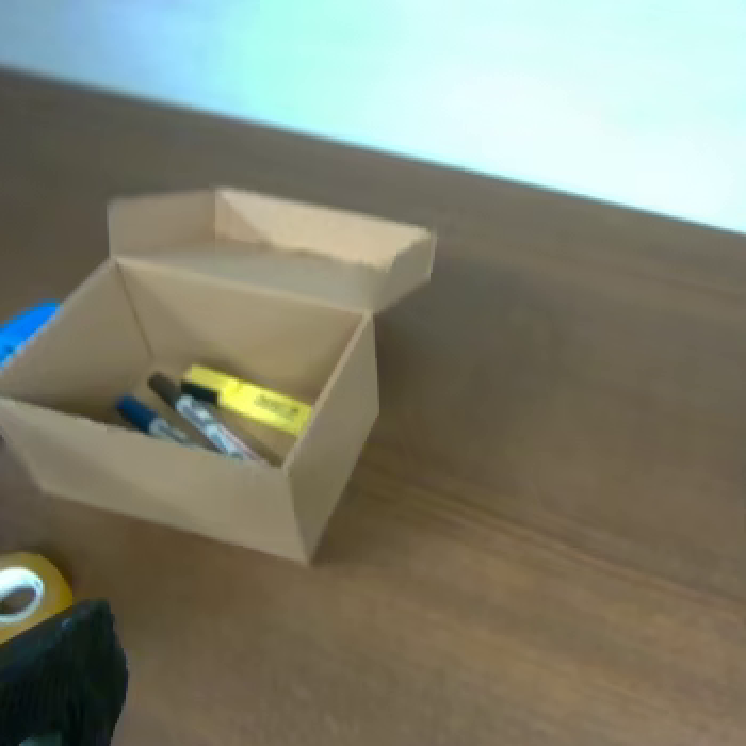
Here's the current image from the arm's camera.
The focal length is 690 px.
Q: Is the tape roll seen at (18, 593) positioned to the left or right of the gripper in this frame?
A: Left
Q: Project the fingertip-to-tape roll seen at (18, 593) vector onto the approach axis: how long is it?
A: 24.6cm
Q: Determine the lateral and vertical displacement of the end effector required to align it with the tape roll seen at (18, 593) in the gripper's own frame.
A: Left: 26.5cm; down: 21.5cm
